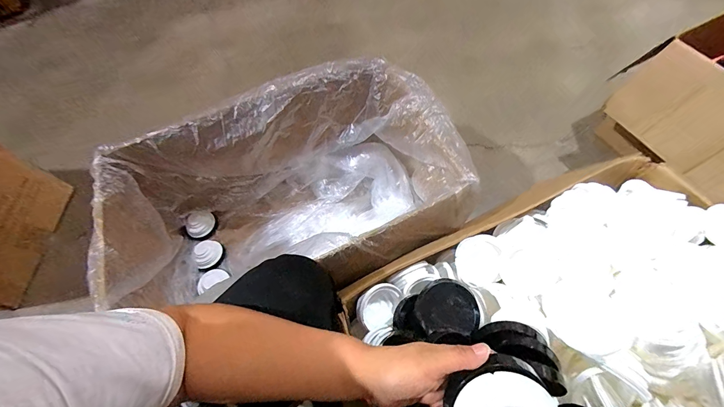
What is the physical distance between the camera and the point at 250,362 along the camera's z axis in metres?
0.316

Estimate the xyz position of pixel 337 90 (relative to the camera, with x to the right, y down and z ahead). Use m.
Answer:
(-0.054, -0.250, 0.718)

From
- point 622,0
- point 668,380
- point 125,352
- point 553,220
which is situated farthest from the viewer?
point 622,0

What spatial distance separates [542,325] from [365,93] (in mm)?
577

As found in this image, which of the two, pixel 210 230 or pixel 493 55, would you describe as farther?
pixel 493 55

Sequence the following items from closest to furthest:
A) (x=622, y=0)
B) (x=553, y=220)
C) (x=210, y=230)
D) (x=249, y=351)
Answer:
(x=249, y=351) < (x=553, y=220) < (x=210, y=230) < (x=622, y=0)

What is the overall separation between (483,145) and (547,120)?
25.7 centimetres

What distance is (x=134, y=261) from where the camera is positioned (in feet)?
2.008

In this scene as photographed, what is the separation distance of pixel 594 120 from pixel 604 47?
38.5 centimetres

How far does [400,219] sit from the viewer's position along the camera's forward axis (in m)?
0.583

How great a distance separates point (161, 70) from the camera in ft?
3.785

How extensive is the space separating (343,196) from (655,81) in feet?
2.672

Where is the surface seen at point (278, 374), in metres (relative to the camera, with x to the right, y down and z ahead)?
(-0.079, 0.163, 0.308)

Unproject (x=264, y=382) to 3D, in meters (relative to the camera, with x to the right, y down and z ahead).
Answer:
(-0.094, 0.173, 0.313)

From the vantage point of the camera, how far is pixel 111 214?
0.611 m

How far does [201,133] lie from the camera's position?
0.693 meters

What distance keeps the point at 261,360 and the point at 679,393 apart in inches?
20.18

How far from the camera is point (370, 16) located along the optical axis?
1354 millimetres

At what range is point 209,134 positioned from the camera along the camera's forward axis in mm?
697

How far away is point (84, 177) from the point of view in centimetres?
103.0

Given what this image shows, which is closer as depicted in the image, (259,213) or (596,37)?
(259,213)

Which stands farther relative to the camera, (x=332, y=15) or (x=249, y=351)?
(x=332, y=15)

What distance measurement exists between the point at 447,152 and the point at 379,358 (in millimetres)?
450
